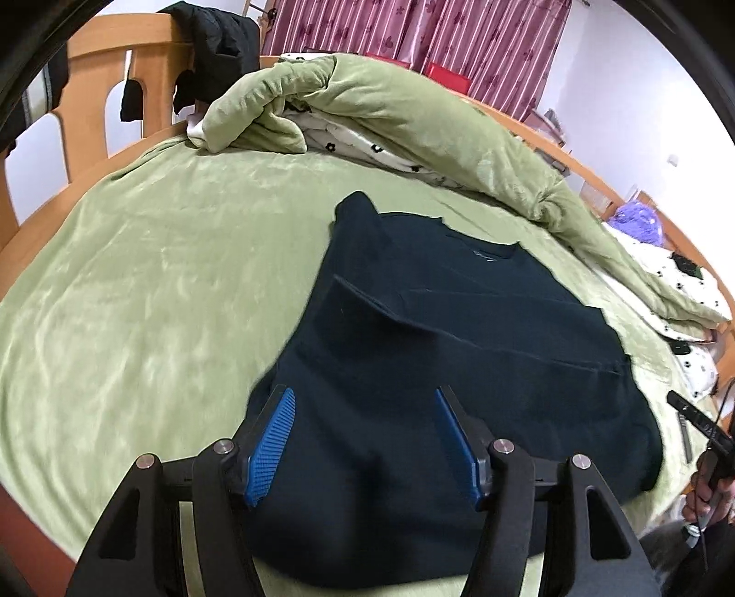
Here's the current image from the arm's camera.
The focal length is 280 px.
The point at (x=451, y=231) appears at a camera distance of 18 inches.
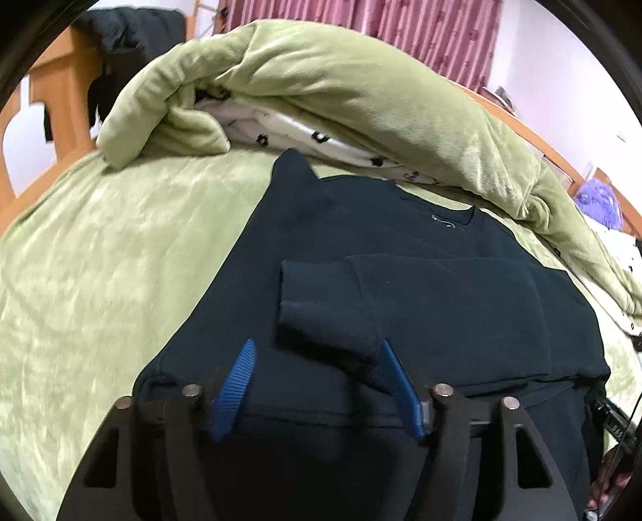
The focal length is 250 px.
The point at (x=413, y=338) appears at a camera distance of 7 inches.
